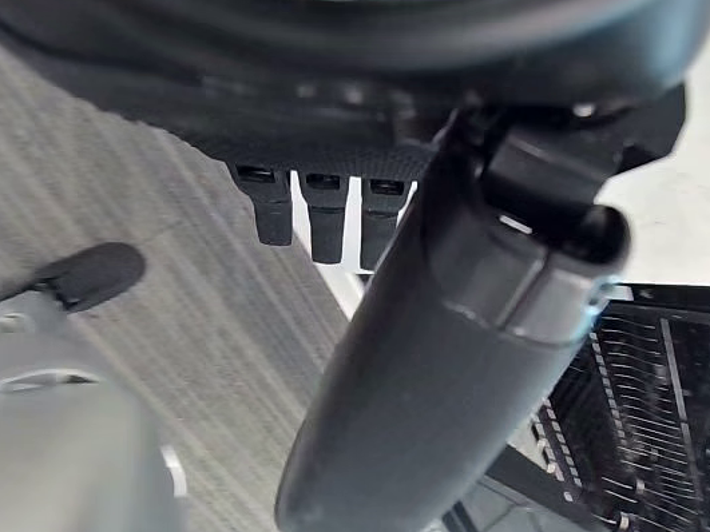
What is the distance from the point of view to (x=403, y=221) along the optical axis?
0.063 metres

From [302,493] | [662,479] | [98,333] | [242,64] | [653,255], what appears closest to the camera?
[242,64]

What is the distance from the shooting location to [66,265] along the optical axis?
57.6 cm

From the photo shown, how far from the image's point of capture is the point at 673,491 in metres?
0.421

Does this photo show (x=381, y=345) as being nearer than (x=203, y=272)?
Yes

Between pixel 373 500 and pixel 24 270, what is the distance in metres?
0.640

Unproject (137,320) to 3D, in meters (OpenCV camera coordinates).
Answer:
(-0.313, 0.079, 0.620)

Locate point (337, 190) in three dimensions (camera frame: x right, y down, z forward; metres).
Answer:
(-0.006, -0.025, 0.134)

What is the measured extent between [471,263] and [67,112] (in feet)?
2.211

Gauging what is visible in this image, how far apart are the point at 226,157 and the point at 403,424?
0.062 m

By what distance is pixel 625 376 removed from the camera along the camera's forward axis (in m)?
0.395

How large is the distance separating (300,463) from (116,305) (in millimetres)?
618

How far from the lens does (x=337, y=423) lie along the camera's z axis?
7.0cm

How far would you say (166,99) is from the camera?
0.056 meters

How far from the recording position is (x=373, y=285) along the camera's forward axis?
6.6cm

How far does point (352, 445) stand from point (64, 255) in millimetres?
633

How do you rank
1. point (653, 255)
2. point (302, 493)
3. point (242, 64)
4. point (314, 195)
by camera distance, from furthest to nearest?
point (653, 255) → point (314, 195) → point (302, 493) → point (242, 64)

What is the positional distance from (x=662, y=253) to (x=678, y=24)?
302mm

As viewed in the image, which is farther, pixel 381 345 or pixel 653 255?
pixel 653 255

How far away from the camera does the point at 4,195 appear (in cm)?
54.2

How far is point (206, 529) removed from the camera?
688 mm

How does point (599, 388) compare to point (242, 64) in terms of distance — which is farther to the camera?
point (599, 388)

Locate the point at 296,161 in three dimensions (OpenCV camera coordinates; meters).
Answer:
(-0.011, -0.020, 0.081)
